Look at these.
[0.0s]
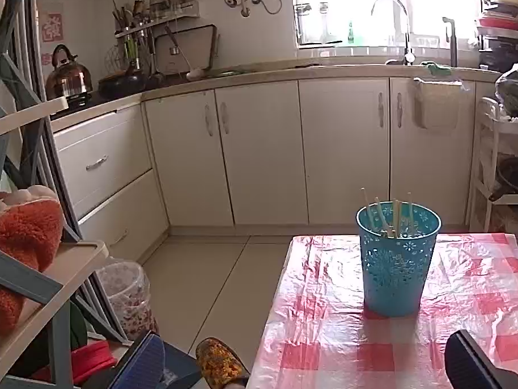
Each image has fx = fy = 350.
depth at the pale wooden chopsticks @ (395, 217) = 58 centimeters.
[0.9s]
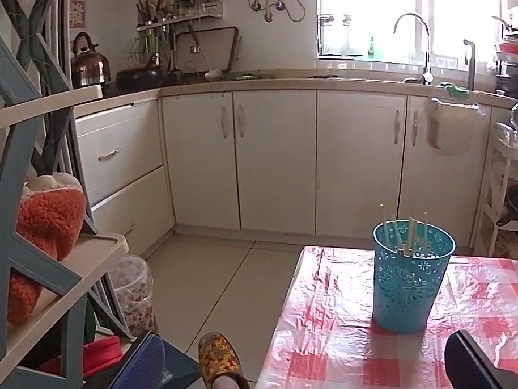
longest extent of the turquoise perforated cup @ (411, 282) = 20 centimeters.
